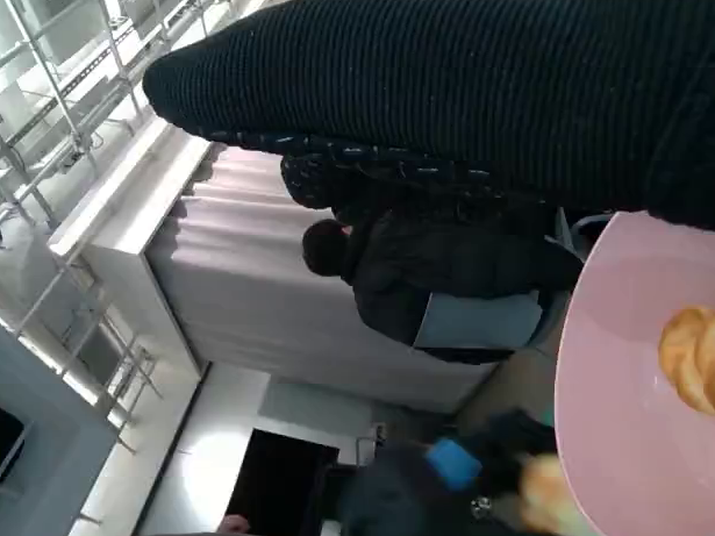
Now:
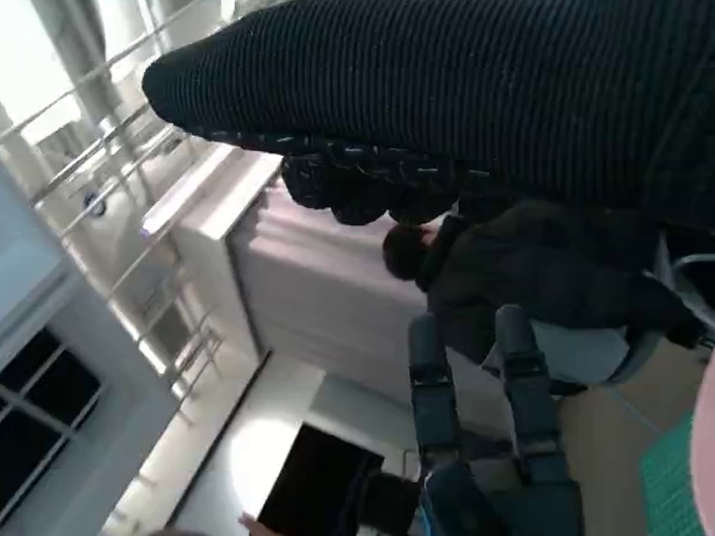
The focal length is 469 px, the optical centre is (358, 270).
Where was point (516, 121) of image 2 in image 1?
on the gripper
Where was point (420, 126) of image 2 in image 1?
on the gripper
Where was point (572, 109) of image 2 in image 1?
on the gripper
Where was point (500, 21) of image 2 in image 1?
on the gripper
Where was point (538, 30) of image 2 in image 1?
on the gripper
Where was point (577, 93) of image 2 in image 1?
on the gripper
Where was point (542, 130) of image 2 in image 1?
on the gripper
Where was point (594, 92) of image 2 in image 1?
on the gripper
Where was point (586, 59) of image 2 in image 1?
on the gripper
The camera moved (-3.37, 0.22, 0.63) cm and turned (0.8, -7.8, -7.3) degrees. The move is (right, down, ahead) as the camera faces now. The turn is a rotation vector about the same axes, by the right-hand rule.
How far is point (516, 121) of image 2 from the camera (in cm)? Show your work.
Match in image 1: it moves with the camera, so can't triangulate
Depth ~ 6.5 cm
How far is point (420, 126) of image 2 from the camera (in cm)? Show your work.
Match in image 1: it moves with the camera, so can't triangulate
Depth ~ 7.1 cm
